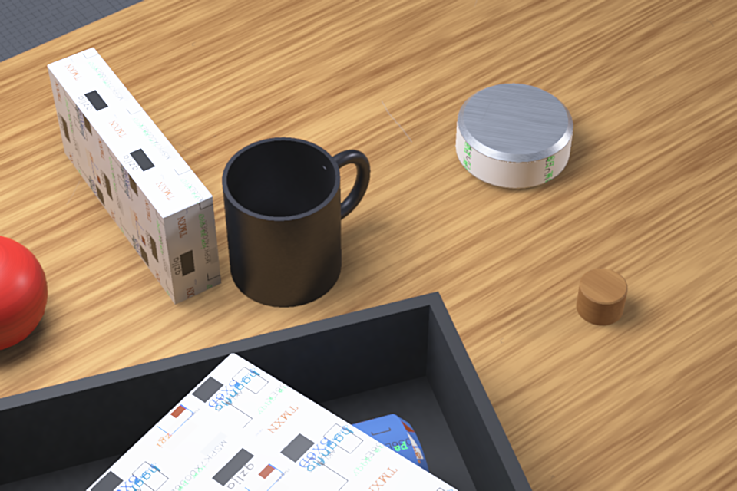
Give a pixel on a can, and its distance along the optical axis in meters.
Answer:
(513, 136), 1.086 meters

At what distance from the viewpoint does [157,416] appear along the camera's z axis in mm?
919

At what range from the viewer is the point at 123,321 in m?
1.012

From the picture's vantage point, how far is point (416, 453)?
2.793 feet

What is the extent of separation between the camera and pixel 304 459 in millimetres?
794

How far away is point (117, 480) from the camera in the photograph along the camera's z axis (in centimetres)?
82.2

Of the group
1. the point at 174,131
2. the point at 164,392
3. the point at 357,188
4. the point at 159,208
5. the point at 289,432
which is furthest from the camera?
the point at 174,131

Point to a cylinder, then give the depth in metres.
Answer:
(601, 296), 0.997 metres

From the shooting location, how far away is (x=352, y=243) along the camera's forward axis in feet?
3.482

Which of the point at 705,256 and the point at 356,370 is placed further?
the point at 705,256

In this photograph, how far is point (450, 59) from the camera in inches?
47.15

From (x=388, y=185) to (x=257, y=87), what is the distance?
148 mm

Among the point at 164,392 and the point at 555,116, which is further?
the point at 555,116

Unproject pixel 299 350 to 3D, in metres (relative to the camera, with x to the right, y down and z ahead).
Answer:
(-0.042, 0.065, 0.917)

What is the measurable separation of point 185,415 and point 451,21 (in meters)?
0.509

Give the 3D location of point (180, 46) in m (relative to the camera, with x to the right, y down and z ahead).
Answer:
(-0.151, -0.161, 1.207)

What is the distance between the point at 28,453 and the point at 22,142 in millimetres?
309

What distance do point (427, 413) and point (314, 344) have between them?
3.70 inches

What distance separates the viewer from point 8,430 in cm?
88.3
